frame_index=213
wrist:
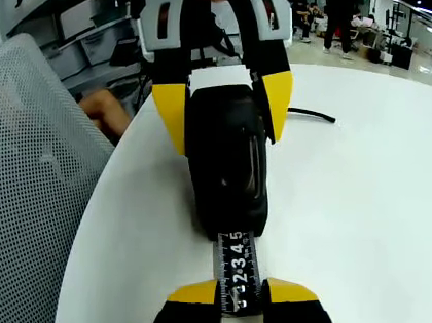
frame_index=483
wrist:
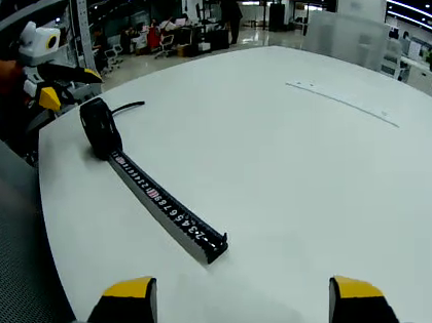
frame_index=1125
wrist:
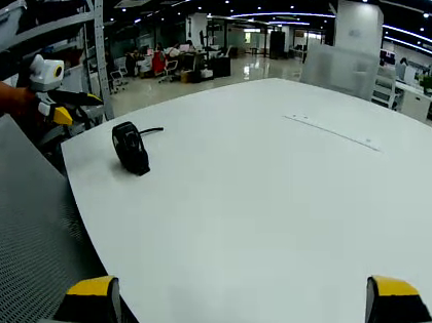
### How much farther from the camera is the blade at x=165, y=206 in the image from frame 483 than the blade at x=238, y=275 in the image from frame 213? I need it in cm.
10.4 centimetres.

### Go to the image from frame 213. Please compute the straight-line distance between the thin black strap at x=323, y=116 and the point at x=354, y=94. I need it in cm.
13.7 centimetres.

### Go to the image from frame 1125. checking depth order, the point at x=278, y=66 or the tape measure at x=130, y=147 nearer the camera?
The tape measure at x=130, y=147.

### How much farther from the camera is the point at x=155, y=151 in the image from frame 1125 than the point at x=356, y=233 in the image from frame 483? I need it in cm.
29.5 centimetres.

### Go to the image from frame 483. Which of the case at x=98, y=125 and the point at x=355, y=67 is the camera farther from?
The point at x=355, y=67.

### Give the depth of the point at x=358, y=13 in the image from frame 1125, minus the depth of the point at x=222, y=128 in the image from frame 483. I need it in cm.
347.0 centimetres.

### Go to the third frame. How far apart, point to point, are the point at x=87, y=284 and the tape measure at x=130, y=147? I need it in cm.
31.7 centimetres.

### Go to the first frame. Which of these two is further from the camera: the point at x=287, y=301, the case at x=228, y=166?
The case at x=228, y=166.

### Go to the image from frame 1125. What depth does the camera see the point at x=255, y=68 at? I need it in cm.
490.2 centimetres.

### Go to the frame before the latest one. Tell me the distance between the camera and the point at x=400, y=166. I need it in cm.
25.0 centimetres.

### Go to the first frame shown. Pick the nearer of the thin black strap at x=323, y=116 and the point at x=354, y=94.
The thin black strap at x=323, y=116.

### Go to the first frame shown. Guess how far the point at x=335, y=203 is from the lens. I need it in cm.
15.7 centimetres.

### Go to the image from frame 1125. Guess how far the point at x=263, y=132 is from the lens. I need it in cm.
53.5 centimetres.

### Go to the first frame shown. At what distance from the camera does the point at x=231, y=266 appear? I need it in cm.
11.6 centimetres.

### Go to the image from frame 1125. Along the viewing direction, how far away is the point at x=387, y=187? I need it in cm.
32.1 centimetres.

